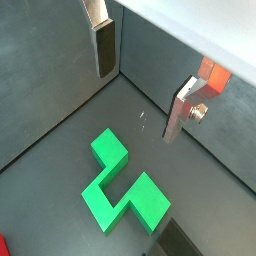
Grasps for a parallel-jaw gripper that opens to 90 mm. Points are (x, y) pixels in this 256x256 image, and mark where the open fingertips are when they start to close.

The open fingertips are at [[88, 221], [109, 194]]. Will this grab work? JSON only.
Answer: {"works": true}

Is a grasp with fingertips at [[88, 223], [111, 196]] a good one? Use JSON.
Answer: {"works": true}

